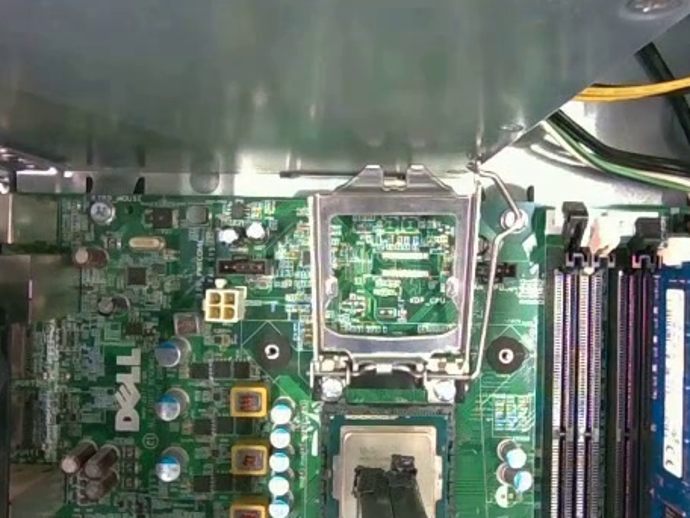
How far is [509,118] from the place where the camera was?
4.67 inches

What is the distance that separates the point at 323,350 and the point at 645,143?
0.427ft

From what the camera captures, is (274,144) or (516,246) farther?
(516,246)

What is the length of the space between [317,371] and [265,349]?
0.018 m

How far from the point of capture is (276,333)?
0.193m

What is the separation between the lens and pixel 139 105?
0.376 feet

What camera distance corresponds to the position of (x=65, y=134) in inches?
5.70

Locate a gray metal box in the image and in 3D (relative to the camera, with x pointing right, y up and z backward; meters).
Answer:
(324, 38), at (-0.003, 0.029, -0.078)

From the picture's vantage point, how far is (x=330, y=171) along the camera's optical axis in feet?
0.615

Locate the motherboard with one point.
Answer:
[158,326]

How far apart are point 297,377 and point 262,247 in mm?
43

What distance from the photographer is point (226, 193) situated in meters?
0.198

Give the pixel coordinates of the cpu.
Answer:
(360, 474)

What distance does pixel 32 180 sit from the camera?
202 millimetres

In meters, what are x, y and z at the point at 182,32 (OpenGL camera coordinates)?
(-0.021, 0.029, -0.077)

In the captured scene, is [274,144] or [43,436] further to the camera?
[43,436]

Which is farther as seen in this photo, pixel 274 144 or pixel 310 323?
pixel 310 323

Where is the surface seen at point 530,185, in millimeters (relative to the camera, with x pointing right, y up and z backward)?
(63, 25, -201)

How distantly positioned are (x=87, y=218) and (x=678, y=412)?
0.622 feet

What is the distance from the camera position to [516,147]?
20.2cm
